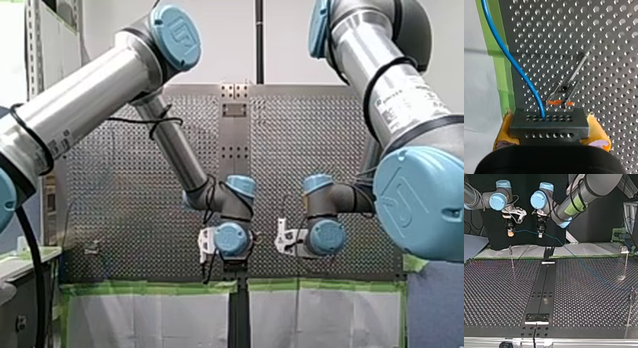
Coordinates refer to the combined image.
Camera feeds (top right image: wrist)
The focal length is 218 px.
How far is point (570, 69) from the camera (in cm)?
40.9
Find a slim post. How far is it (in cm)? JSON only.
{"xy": [566, 85], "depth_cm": 29.2}
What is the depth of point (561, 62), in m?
0.409
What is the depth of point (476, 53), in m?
0.472
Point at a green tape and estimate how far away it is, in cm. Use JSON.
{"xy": [501, 72], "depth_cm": 47.3}
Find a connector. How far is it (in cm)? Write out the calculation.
Location: (550, 122)
Endpoints: (510, 126), (588, 126)
Span in pixels = 588 − 510 = 78 px
Physical span ≈ 4.1 cm
Distance = focal length × physical span ÷ span in pixels = 218 × 4.1 ÷ 78 = 11.5 cm
